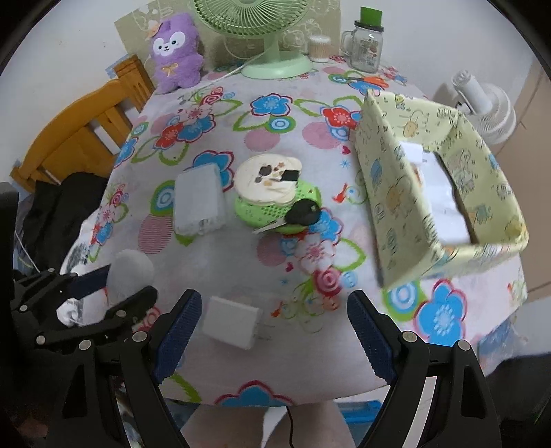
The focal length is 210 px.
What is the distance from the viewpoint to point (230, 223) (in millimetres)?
242

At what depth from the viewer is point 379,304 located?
18.9cm

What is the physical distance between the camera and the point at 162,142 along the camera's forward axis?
1.061ft

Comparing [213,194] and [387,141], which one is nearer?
[387,141]

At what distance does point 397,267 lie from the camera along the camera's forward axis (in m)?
0.16

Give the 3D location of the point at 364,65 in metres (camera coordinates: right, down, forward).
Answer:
(0.225, -0.424, 0.364)

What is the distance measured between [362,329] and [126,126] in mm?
813

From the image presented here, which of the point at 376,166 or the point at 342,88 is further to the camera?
the point at 342,88

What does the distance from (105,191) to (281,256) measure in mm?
346

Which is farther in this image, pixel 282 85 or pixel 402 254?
pixel 282 85

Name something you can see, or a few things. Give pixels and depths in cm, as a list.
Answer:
- black car key [305, 212]: 22.1 cm
- green perforated dish [262, 210]: 23.4 cm
- white charger block [232, 322]: 17.4 cm
- grey power bank [200, 202]: 22.2 cm
- yellow patterned box [389, 193]: 16.7 cm

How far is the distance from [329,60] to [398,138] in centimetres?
39.0

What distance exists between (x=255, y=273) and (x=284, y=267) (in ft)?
0.10

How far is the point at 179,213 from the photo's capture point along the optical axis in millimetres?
219

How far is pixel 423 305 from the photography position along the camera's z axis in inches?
7.12

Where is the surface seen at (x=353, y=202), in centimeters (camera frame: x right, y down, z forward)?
(9.4, -4.0, 23.8)

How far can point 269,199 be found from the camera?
0.745 ft

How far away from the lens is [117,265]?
142mm
